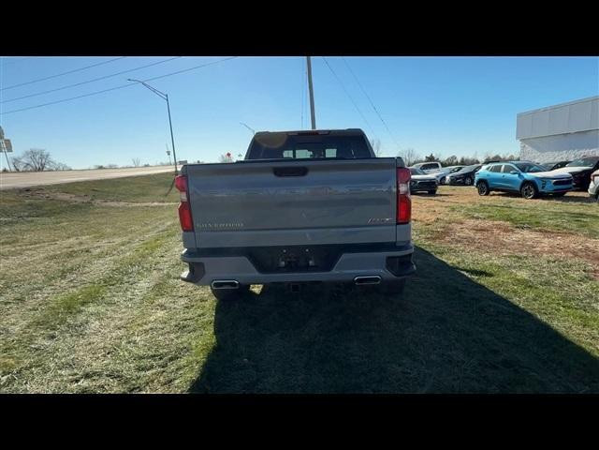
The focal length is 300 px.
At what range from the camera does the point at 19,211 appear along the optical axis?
12.8 m

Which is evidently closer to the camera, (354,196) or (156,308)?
(354,196)

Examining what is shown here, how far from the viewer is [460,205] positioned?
11430mm

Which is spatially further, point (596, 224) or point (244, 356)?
point (596, 224)

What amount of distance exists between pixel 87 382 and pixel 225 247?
1571 mm

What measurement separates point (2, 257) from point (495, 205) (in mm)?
14366

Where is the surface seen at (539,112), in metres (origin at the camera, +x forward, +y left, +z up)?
(32.28, -25.97, 12.20)

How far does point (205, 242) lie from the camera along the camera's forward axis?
8.84ft

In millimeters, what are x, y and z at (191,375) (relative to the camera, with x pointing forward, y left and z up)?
(2490, 902, -1254)

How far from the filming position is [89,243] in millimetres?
7559

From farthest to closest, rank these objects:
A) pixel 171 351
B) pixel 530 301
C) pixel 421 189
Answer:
pixel 421 189, pixel 530 301, pixel 171 351

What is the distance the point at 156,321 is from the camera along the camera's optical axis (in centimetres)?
342

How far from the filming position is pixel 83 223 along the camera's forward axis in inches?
435

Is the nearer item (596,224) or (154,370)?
(154,370)

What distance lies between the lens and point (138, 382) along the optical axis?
8.02ft

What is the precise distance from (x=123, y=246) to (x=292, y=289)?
19.6ft

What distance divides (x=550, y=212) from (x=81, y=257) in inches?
494

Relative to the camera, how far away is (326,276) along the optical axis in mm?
2646

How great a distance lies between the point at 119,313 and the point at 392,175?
3.55 metres

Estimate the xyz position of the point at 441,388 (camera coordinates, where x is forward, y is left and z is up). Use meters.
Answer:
(2.29, -1.09, -1.25)

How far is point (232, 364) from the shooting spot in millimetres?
2629

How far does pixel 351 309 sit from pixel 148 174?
127ft

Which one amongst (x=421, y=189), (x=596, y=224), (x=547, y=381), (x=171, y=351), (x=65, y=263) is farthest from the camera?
(x=421, y=189)
